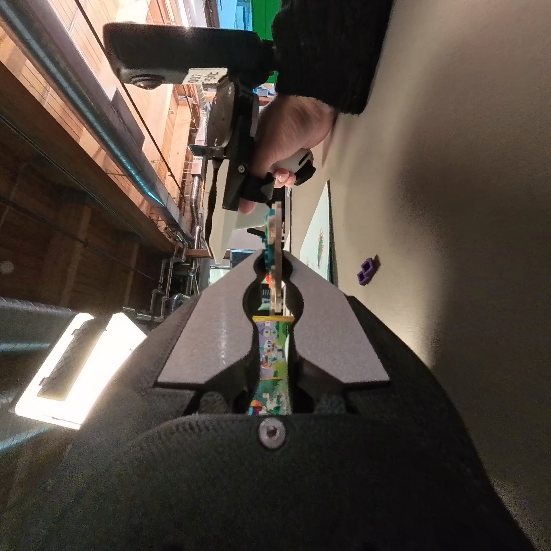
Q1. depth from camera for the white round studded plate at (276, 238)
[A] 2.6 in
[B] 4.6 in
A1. B

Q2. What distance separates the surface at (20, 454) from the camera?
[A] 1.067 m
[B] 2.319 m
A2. B

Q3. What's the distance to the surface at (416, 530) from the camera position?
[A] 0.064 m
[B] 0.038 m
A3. B

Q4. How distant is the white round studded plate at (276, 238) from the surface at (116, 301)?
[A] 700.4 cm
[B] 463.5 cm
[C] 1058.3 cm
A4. B

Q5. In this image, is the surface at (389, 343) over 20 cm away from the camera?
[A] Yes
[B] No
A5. B

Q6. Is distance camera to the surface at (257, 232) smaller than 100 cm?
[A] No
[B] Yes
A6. A

